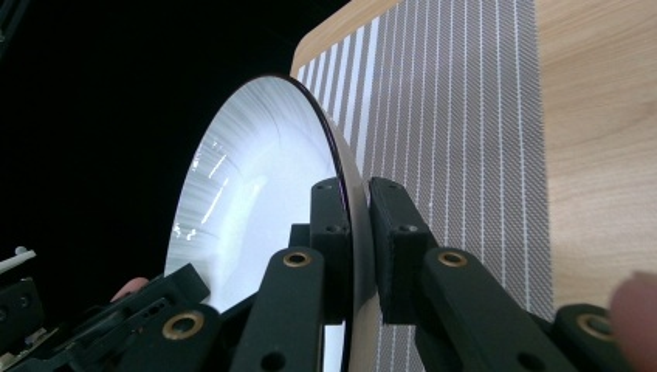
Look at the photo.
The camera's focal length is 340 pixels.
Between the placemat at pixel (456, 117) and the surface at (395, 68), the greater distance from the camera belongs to the surface at (395, 68).
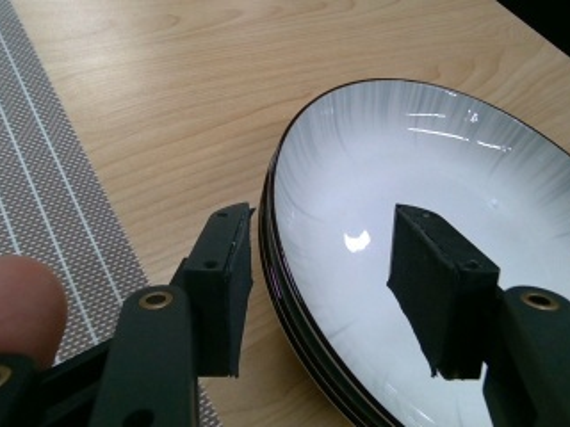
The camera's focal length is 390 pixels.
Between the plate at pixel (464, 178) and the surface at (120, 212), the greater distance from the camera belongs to the plate at pixel (464, 178).
